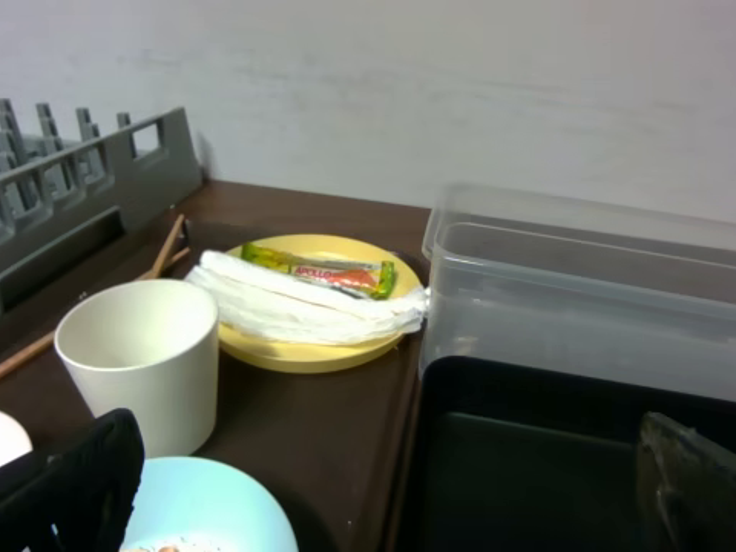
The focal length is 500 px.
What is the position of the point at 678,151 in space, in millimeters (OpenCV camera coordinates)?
(335, -135, 523)

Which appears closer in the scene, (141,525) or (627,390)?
(141,525)

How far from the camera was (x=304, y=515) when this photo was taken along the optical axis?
0.258 metres

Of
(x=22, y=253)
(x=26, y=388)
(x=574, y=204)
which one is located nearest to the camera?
(x=26, y=388)

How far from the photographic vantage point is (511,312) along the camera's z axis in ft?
1.305

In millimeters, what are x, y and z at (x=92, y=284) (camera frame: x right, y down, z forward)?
(-235, 7, 430)

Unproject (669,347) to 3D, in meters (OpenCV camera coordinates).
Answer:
(0.235, 0.056, 0.380)

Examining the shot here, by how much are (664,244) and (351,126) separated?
358mm

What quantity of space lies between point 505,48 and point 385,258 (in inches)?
10.26

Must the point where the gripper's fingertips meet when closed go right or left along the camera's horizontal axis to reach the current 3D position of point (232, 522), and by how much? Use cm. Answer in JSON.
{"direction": "left", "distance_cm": 6.5}

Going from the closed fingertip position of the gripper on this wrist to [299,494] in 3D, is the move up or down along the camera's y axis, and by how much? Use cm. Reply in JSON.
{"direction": "down", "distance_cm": 8.3}

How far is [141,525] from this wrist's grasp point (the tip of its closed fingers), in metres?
0.193

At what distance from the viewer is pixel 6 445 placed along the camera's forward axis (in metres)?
0.236

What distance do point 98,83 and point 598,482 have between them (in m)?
0.685

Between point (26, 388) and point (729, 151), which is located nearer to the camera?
point (26, 388)

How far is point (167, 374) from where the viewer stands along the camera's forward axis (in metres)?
0.237

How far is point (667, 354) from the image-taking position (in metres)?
0.371

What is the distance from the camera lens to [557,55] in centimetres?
50.6

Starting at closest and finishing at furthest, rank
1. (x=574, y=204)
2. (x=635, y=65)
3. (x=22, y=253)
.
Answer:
(x=22, y=253)
(x=635, y=65)
(x=574, y=204)

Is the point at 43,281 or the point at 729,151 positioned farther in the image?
the point at 729,151

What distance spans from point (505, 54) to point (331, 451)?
0.436 metres

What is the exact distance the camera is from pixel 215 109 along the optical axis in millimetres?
611

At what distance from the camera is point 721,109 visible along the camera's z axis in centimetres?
49.5

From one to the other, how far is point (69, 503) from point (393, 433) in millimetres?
247

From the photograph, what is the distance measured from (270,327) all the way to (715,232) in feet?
1.656

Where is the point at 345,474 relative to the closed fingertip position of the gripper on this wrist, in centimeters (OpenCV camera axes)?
(-1.5, 7.8, 18.6)

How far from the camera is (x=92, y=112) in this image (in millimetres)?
645
